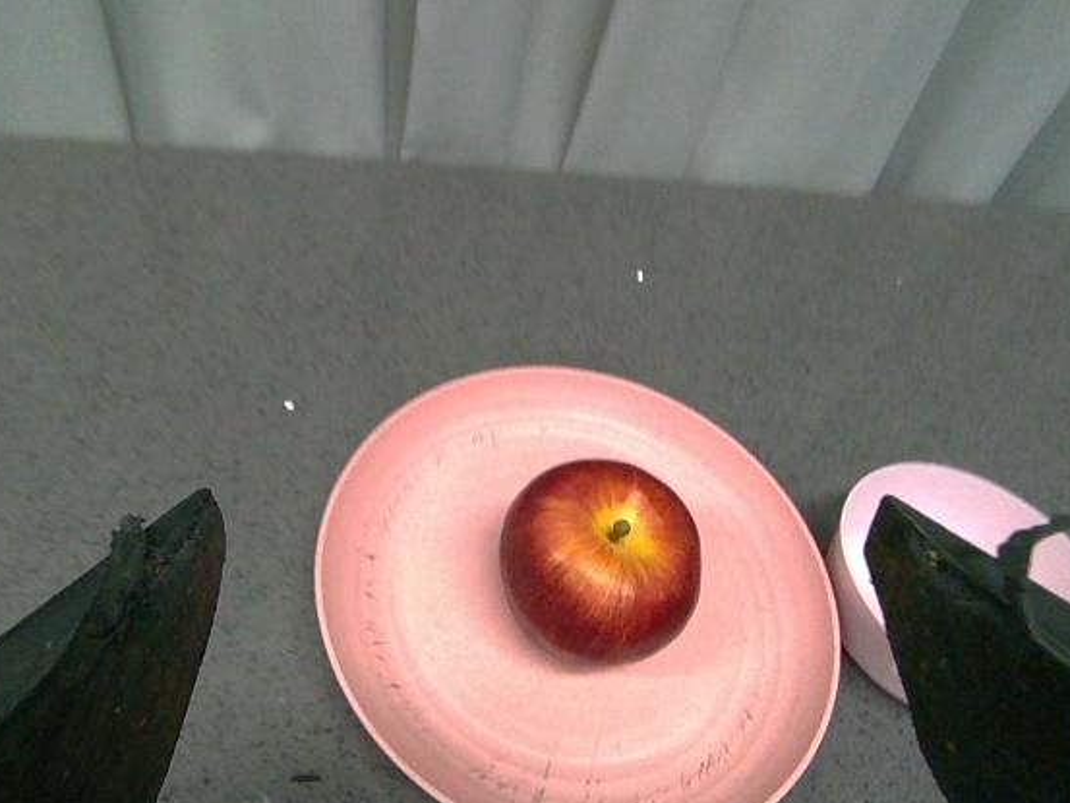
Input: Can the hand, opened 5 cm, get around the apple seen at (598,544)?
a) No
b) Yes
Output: a) No
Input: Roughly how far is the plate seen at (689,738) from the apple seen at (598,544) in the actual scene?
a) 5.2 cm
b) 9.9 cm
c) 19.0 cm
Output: b) 9.9 cm
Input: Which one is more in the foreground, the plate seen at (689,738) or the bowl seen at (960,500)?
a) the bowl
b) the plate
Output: b) the plate
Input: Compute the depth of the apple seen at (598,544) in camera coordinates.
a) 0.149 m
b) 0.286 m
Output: b) 0.286 m
